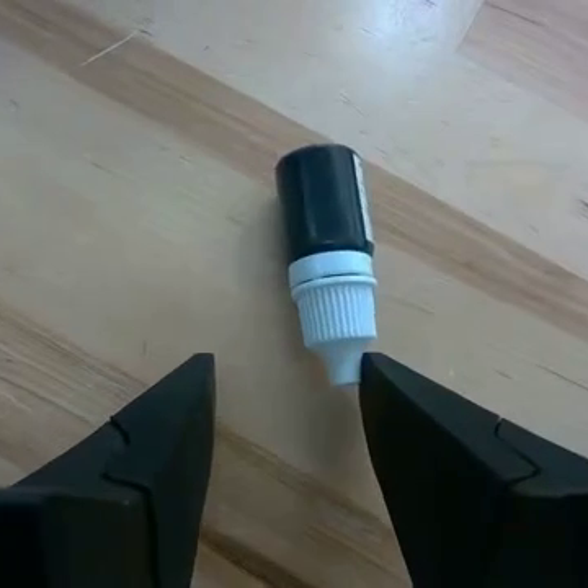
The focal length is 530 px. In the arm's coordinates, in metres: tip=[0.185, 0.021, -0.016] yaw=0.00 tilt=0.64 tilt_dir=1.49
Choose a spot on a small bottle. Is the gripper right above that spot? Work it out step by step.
Small bottle: pixel (325, 245)
Spot straight below the gripper: (298, 384)
Gap right in the image ≈ 0.004 m
Gap up in the image ≈ 0.026 m
Image right, in the arm's axes = (cos(yaw), sin(yaw)) = (cos(0.00), sin(0.00)) = (1.000, 0.000)
Image up, in the arm's axes = (-sin(yaw), cos(yaw)) = (0.000, 1.000)
Move = gap right · image right + gap up · image up = 0.004 · (1.000, 0.000) + 0.026 · (0.000, 1.000) = (0.004, 0.026) m
New position = tip + move = (0.185, 0.021) + (0.004, 0.026) = (0.189, 0.047) m
Distance to move = √(0.004² + 0.026²) = 0.026 m
Lined up (within 0.02 m)? 0.026 ≥ 0.02, so no
